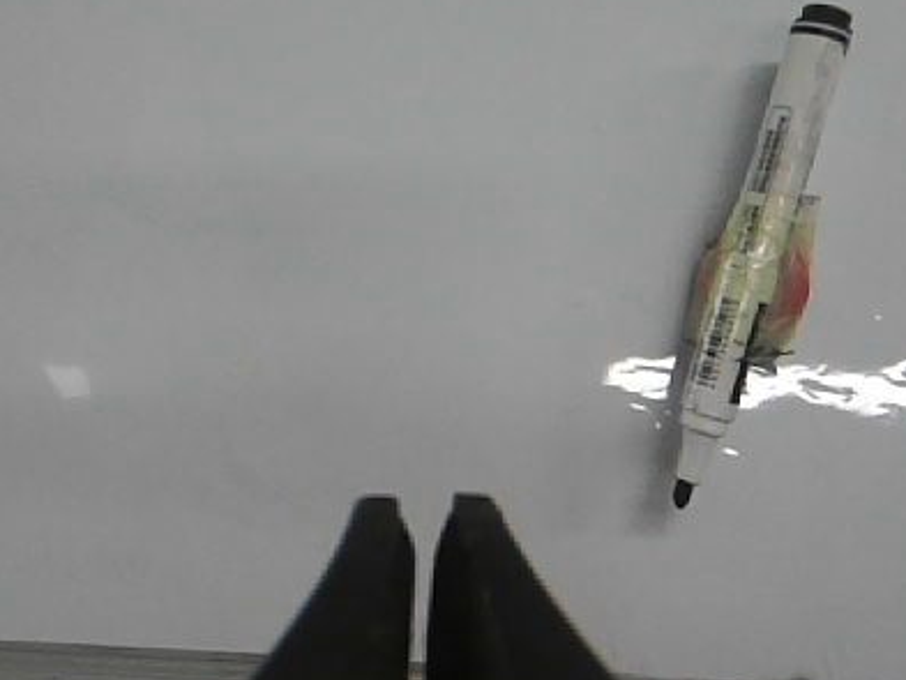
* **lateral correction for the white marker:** right
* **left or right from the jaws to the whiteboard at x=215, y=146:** left
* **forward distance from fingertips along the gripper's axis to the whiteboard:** 233 mm
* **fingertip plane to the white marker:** 183 mm
